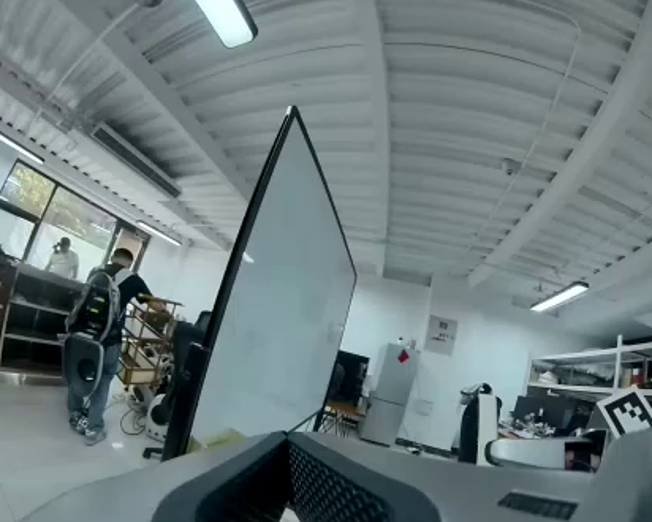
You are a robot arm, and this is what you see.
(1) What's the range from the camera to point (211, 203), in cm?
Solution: 378 centimeters
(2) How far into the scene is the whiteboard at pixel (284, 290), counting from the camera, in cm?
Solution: 62 centimeters
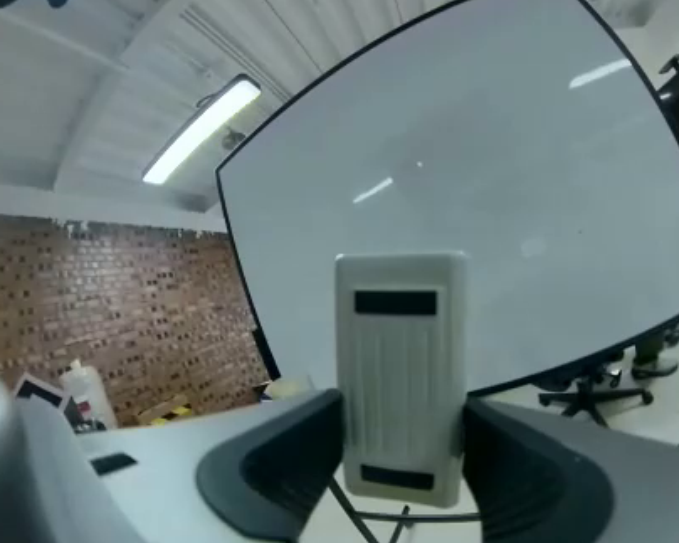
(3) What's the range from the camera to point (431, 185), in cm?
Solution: 49 centimeters
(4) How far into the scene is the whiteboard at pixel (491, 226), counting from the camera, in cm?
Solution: 44 centimeters
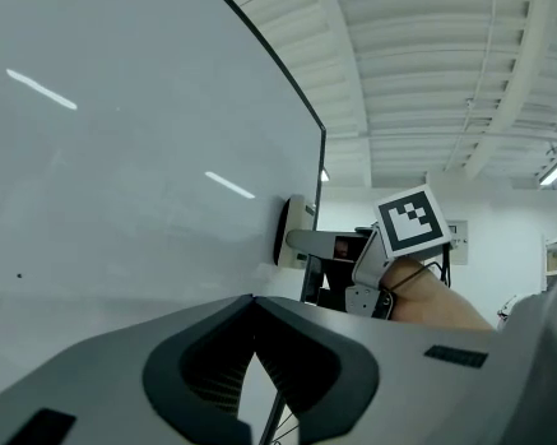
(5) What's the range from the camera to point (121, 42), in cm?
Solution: 10 centimeters
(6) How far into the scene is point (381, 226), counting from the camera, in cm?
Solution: 20 centimeters
